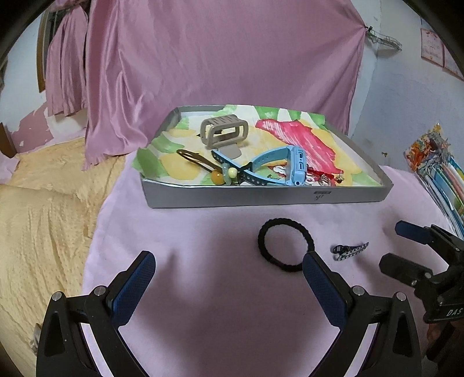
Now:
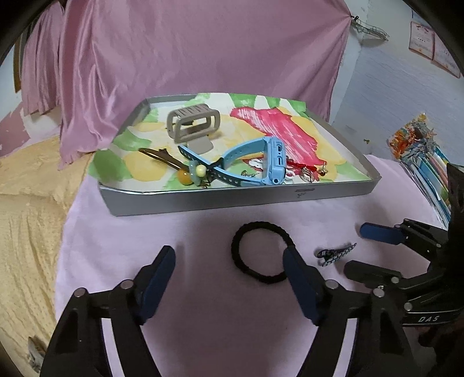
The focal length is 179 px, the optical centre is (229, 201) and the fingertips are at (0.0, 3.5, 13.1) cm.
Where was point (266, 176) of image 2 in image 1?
[289, 179]
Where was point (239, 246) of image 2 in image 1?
[265, 238]
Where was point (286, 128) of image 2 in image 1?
[306, 140]
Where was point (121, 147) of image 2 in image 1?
[157, 148]
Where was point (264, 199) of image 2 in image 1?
[287, 200]
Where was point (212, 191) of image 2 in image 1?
[243, 188]
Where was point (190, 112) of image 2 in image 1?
[222, 121]
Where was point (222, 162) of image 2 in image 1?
[251, 166]
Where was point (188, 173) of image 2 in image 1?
[221, 174]
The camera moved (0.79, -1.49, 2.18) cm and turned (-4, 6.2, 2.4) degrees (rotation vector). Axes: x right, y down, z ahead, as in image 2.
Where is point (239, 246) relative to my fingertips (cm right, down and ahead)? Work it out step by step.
In image 1: (265, 238)
Lens distortion: small
Without the rotation = (265, 238) rotated by (4, -6.2, -2.4) degrees = (246, 224)
Disparity in y = 224 - 246 = -22 px
Pixels from centre = 224 - 201 = 23 px
Depth = (focal length · move down - pixels from centre · move ahead) / disparity = (179 · (-1.49) - 23 · 2.18) / (-22) = (-266.71 - 50.14) / (-22) = -316.85 / (-22) = 14.4 cm
Right of the camera = (x - centre x) · depth / focal length = (239 - 229) · 14.4 / 179 = 0.8 cm
Down from the camera = (y - centre y) · depth / focal length = (246 - 201) · 14.4 / 179 = 3.6 cm
Offset = (right, down, depth) - fingertips = (0.8, 3.6, 14.4) - (0.0, 3.5, 13.1) = (0.8, 0.1, 1.3) cm
Between the fingers? maybe
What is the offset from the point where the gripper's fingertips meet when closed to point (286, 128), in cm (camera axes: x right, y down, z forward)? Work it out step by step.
In image 1: (306, 140)
Lens distortion: too large to triangulate
Depth ≈ 30.5 cm
Right of the camera ≈ 10.8 cm
Down from the camera ≈ -13.8 cm
Offset = (right, down, depth) - fingertips = (10.8, -13.8, 30.5) - (0.0, 3.5, 13.1) = (10.8, -17.3, 17.4) cm
Between the fingers? no
